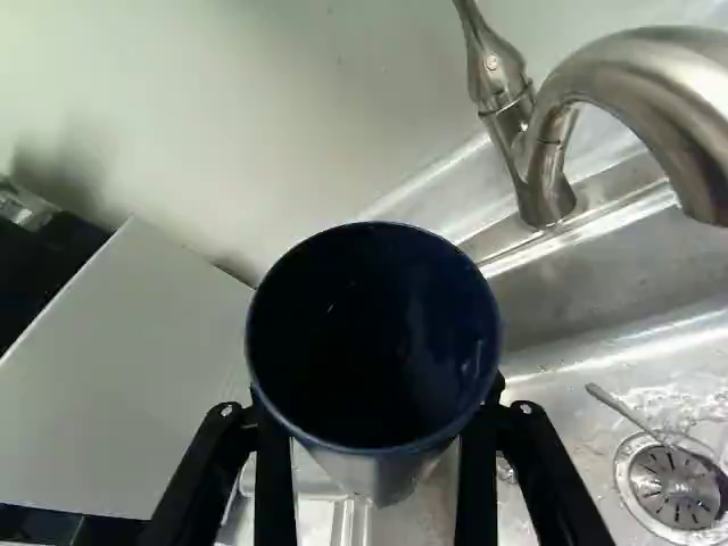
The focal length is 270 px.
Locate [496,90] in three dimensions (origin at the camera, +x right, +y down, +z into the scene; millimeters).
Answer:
(102, -163, 225)

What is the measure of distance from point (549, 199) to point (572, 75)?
0.569ft

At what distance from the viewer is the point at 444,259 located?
115mm

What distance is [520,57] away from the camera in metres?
0.213

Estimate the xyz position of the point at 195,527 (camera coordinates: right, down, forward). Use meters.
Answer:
(-0.057, 0.077, 0.084)

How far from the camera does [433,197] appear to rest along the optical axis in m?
0.405

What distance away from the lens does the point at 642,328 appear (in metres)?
0.357

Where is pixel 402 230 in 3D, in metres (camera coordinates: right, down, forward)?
(0.012, -0.024, 0.118)

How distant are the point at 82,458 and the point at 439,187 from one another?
0.527m

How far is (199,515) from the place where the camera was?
87mm

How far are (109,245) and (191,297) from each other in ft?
0.397

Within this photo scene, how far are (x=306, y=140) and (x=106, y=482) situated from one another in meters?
0.465

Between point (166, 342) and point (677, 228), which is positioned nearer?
point (677, 228)

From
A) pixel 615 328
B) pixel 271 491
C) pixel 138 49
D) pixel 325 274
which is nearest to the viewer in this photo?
pixel 271 491

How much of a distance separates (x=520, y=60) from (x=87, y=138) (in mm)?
562

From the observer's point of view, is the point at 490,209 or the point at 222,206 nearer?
the point at 490,209

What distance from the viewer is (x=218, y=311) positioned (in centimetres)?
45.4

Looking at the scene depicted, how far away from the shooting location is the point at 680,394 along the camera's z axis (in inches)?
12.50

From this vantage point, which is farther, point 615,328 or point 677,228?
point 615,328

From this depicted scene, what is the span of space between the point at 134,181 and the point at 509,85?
0.542 metres

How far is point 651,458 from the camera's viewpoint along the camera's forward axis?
12.12 inches

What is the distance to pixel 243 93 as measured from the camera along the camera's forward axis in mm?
338

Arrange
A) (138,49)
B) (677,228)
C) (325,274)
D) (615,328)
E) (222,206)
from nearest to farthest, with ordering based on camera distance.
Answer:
(325,274), (677,228), (138,49), (615,328), (222,206)
